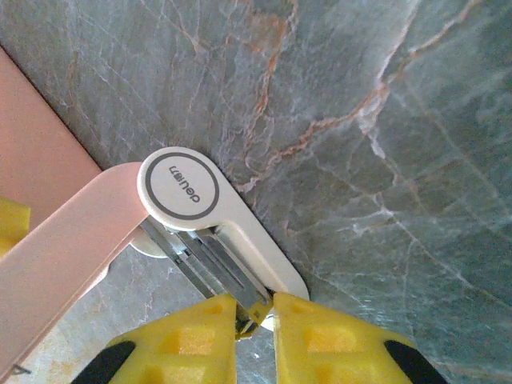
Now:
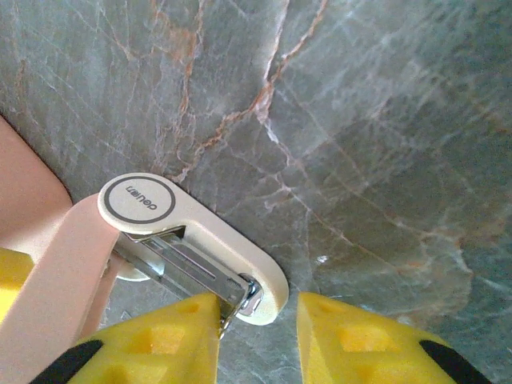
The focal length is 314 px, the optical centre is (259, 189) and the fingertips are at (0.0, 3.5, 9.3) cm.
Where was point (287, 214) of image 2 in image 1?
[383, 242]
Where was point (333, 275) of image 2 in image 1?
[436, 317]
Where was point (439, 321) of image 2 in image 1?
out of view
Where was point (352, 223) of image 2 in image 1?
[477, 263]
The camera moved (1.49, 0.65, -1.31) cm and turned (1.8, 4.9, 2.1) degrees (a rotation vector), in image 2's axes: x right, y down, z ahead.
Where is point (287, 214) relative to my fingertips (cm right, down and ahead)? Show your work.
Same point in image 1: (383, 242)
Lens distortion: small
Without the rotation = (383, 242) rotated by (-1.8, -4.9, -2.1) degrees = (355, 246)
Shift in x = 355 − 287 = 68 px
Pixels from centre = 355 − 259 = 96 px
Depth = (focal length × move right − pixels from centre × move ahead) ÷ shift = (314 × 1.49 − 96 × (-1.31)) ÷ 68 = (467.86 − (-125.76)) ÷ 68 = 593.62 ÷ 68 = 8.7 cm
Right of the camera = (x − centre x) × depth ÷ focal length = (287 − 259) × 8.7 ÷ 314 = 0.8 cm
Down from the camera = (y − centre y) × depth ÷ focal length = (214 − 189) × 8.7 ÷ 314 = 0.7 cm
Offset = (right, down, depth) − fingertips = (0.8, 0.7, 8.7) − (0.0, 3.5, 9.3) = (0.8, -2.8, -0.6) cm
If I closed now, would that point be between the fingertips? no
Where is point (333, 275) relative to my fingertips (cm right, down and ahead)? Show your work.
Same point in image 1: (436, 317)
Lens distortion: small
Without the rotation = (436, 317) rotated by (-1.8, -4.9, -2.1) degrees = (409, 317)
Shift in x = 409 − 333 = 76 px
Pixels from centre = 409 − 259 = 150 px
Depth = (focal length × move right − pixels from centre × move ahead) ÷ shift = (314 × 1.49 − 150 × (-1.31)) ÷ 76 = (467.86 − (-196.5)) ÷ 76 = 664.36 ÷ 76 = 8.7 cm
Right of the camera = (x − centre x) × depth ÷ focal length = (333 − 259) × 8.7 ÷ 314 = 2.1 cm
Down from the camera = (y − centre y) × depth ÷ focal length = (275 − 189) × 8.7 ÷ 314 = 2.4 cm
Offset = (right, down, depth) − fingertips = (2.1, 2.4, 8.7) − (0.0, 3.5, 9.3) = (2.1, -1.1, -0.6) cm
If I closed now, would that point be between the fingertips? maybe
